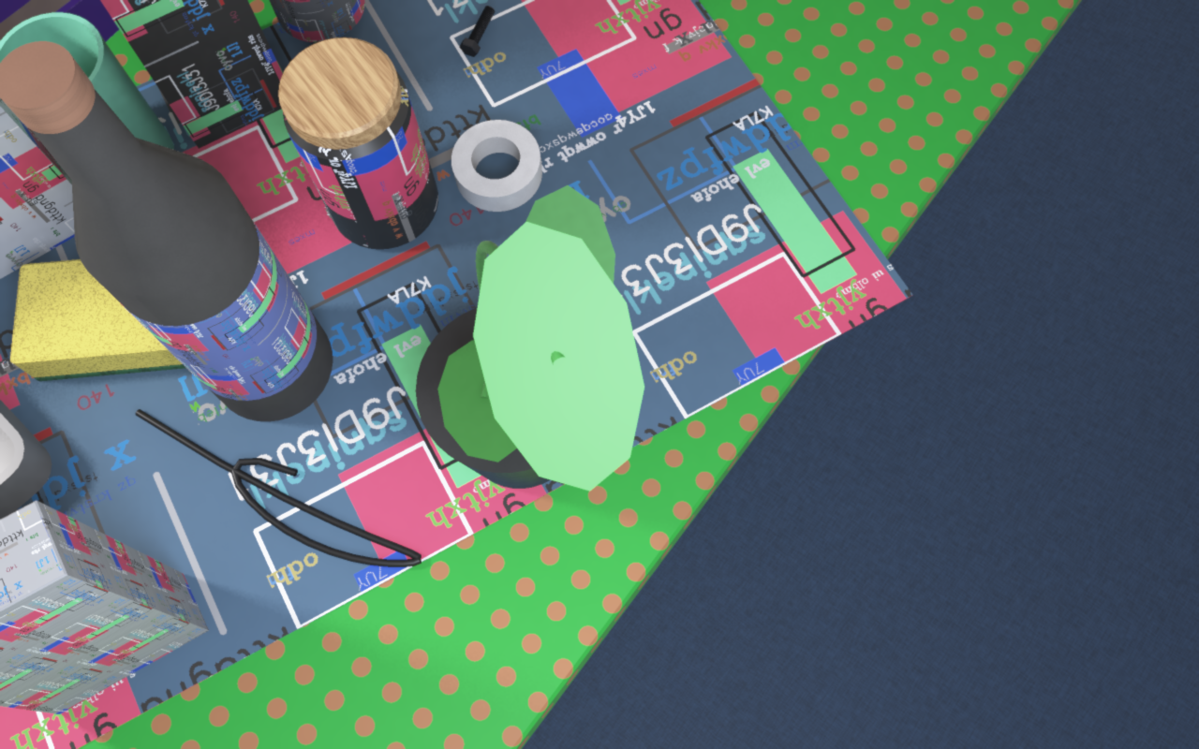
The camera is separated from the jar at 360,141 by 61.0 centimeters.
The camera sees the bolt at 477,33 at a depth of 77.3 centimeters.
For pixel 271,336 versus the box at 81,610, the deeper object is pixel 271,336.
